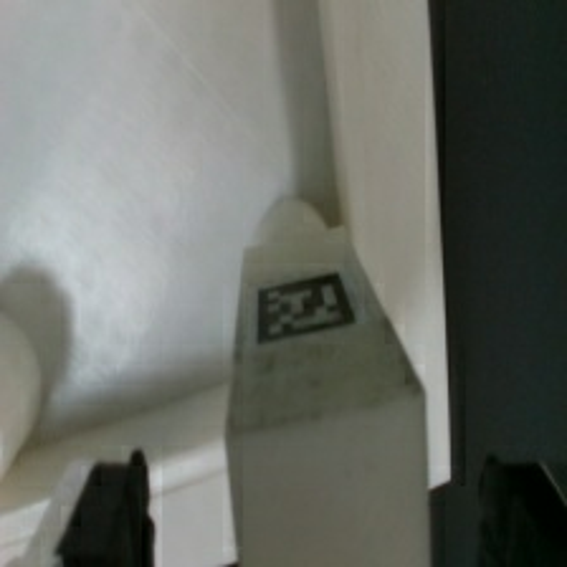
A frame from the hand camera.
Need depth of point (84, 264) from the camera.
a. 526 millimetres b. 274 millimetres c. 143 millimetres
c

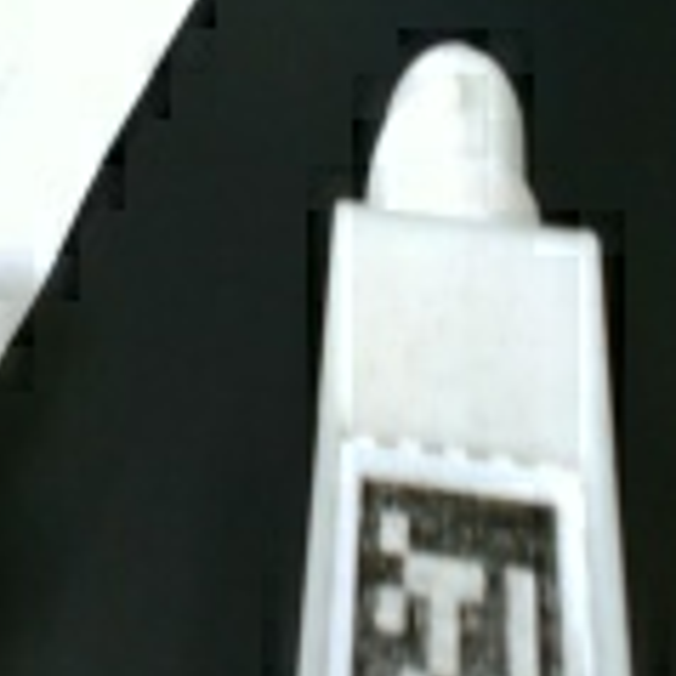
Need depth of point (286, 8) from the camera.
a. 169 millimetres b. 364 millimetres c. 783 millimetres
a

